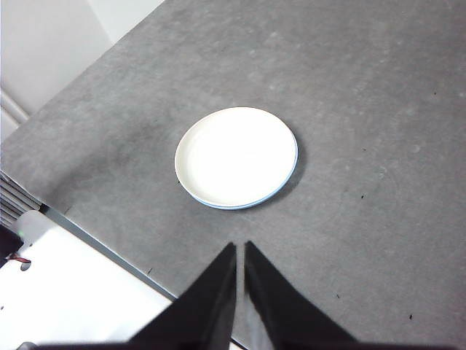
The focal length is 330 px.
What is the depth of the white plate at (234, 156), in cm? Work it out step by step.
Actual size ≈ 19.7 cm
Opposite edges: (195, 198), (277, 116)
Apparent size = √((277 - 195)² + (198 - 116)²) = 116 px
Depth = focal length × actual size / apparent size = 330 × 19.7 / 116 = 56.0 cm
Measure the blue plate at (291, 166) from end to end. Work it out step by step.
Actual size ≈ 19.7 cm
Opposite edges: (195, 198), (277, 116)
Apparent size = √((277 - 195)² + (198 - 116)²) = 116 px
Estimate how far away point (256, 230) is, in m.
0.48
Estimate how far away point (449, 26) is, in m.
0.64
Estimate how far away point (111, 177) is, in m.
0.62
